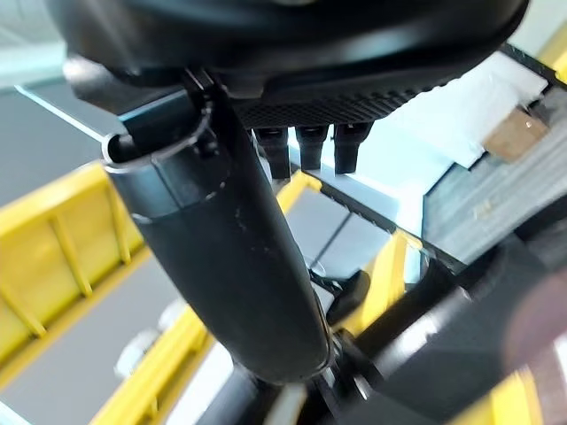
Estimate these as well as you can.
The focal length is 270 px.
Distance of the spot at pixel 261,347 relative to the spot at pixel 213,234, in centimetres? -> That's roughly 4.0 cm.
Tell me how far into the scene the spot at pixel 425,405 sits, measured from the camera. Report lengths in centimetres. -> Looks like 13.5 cm.
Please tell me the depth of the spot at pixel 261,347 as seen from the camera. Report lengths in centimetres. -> Somewhere near 7.6 cm.
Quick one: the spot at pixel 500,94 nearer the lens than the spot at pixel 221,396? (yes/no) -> No
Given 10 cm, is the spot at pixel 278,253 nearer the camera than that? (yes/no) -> Yes
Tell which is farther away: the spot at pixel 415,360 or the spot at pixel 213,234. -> The farther one is the spot at pixel 415,360.
